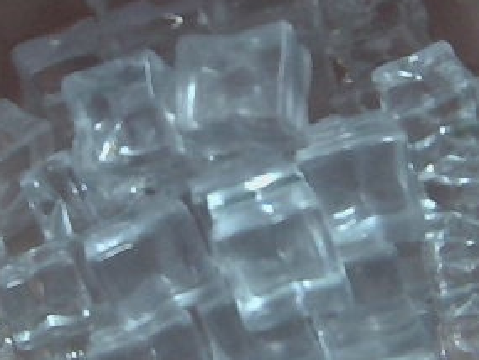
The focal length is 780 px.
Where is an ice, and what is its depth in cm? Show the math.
Position in the image: (242, 83)
Edge pixels: (178, 95), (308, 82)
Span in pixels = √((308 − 178)² + (95 − 82)²) = 131 px
True span ≈ 2.8 cm
Depth = focal length × true span ÷ span in pixels = 780 × 2.8 ÷ 131 = 16.7 cm
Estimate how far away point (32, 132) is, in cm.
17.4
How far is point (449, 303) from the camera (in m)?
0.175
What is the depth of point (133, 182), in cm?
16.3
